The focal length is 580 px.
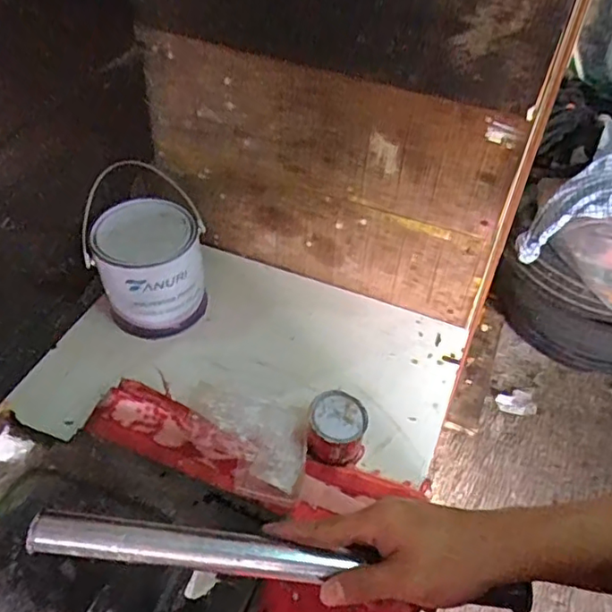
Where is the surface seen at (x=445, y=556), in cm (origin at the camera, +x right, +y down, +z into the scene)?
(8.7, 15.6, 36.3)

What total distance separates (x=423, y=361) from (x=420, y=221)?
0.208 m

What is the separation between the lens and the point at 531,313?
163.4cm

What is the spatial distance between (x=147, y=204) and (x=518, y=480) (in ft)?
3.746

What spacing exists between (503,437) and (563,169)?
71.1 centimetres

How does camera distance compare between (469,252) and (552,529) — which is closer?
(552,529)

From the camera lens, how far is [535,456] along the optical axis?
1.492 meters

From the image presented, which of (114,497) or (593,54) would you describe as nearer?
(114,497)

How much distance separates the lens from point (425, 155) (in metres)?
0.737

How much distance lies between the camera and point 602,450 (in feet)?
4.939

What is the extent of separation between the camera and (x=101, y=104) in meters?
0.865

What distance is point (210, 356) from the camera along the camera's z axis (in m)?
0.880

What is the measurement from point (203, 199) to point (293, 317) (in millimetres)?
248

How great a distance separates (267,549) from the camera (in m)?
0.391

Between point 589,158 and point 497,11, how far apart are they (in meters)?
0.987

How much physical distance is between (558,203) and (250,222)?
34.96 inches

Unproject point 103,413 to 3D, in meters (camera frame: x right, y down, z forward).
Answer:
(-0.247, 0.132, 0.708)

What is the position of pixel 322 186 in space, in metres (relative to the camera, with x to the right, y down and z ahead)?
(0.024, -0.173, 0.840)

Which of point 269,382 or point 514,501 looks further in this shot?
point 514,501

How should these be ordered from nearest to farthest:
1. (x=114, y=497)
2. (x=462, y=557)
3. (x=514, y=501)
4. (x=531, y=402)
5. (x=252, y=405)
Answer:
(x=462, y=557)
(x=114, y=497)
(x=252, y=405)
(x=514, y=501)
(x=531, y=402)

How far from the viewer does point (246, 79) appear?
0.764 metres

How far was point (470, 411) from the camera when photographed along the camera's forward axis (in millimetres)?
1556

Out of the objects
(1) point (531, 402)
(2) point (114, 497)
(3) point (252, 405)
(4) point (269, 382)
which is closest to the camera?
(2) point (114, 497)
